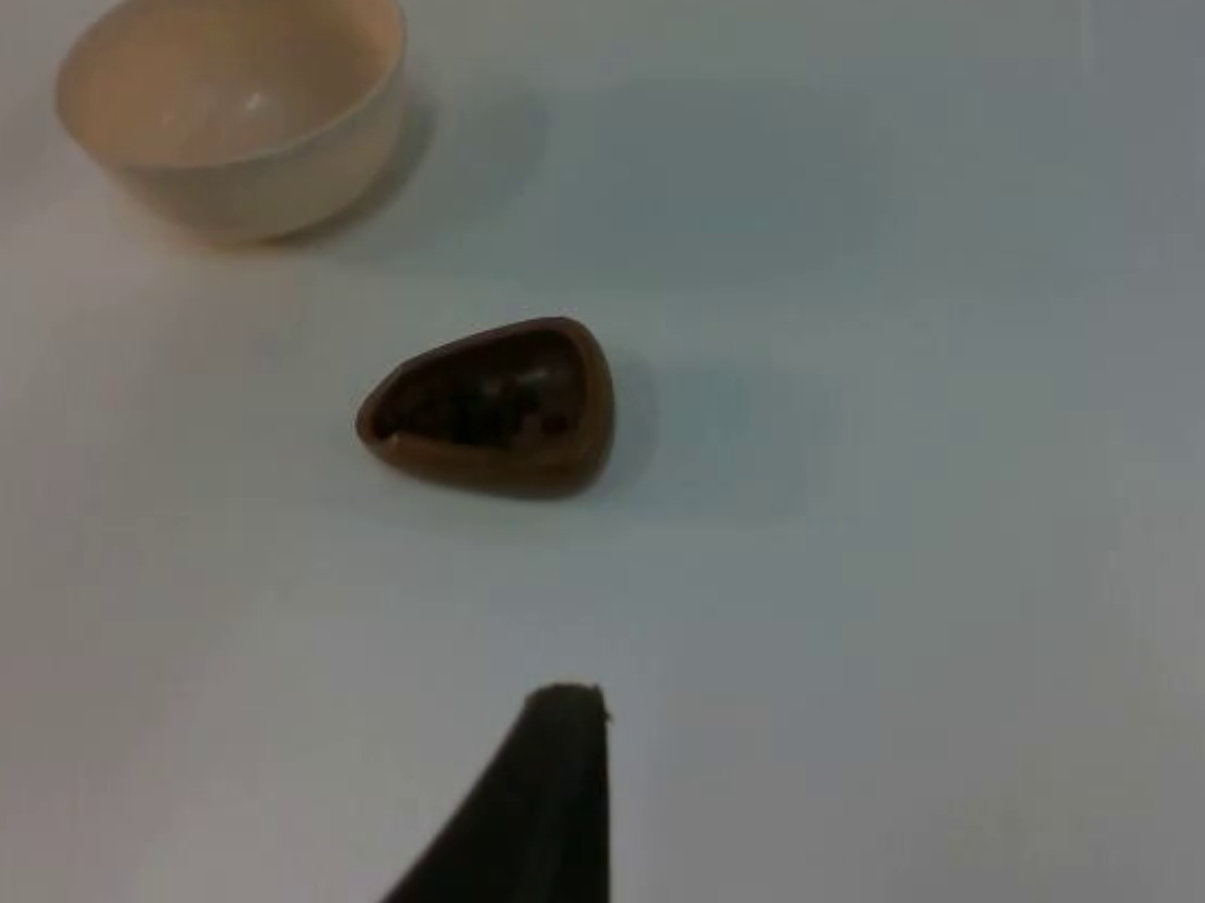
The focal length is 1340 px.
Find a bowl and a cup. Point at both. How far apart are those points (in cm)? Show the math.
Bowl: at (236, 89), depth ≈ 62.6 cm
Cup: at (490, 408), depth ≈ 49.8 cm
Gap in the image plane ≈ 19.9 cm
Depth gap = 62.6 - 49.8 = 12.8 cm
Distance = √(gap in the image plane² + depth gap²) = √(19.9² + 12.8²) = 23.7 cm
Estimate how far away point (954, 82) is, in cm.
62.2
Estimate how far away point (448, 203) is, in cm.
59.5
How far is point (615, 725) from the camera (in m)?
0.425
